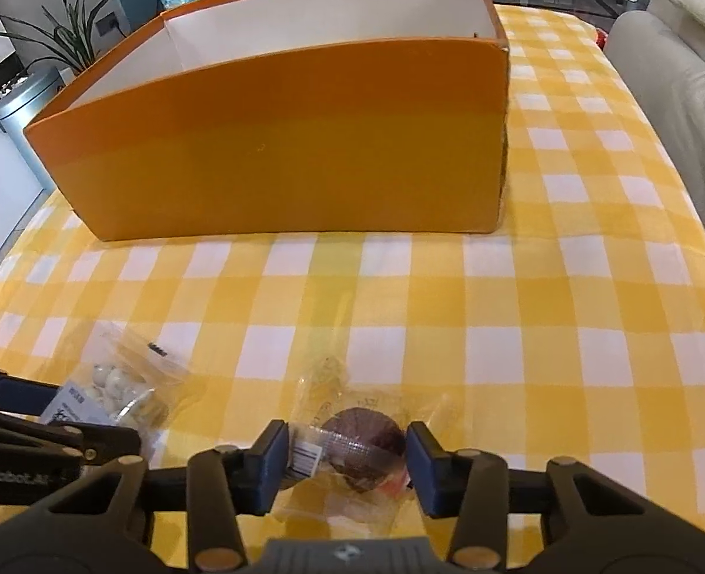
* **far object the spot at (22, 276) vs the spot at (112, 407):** The spot at (22, 276).
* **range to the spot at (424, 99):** 0.187 m.
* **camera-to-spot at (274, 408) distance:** 0.200 m.
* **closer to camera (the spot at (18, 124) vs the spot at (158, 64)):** The spot at (158, 64).
